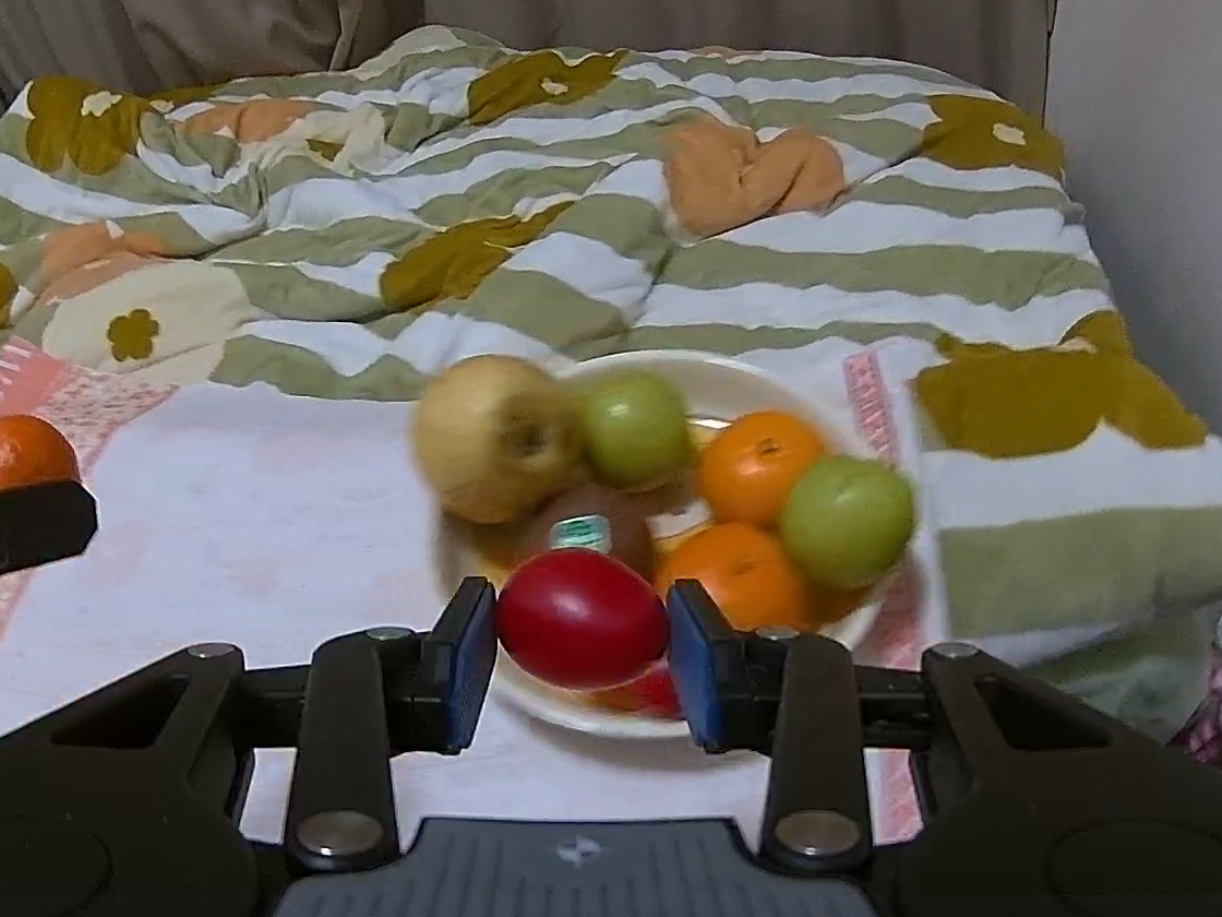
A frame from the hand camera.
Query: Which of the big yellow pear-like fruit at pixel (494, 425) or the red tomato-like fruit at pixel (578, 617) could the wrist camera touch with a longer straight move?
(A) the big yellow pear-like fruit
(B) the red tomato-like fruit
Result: A
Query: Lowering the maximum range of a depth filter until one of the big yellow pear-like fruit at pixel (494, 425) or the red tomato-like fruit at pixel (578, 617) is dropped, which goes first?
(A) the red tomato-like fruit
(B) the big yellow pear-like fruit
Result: B
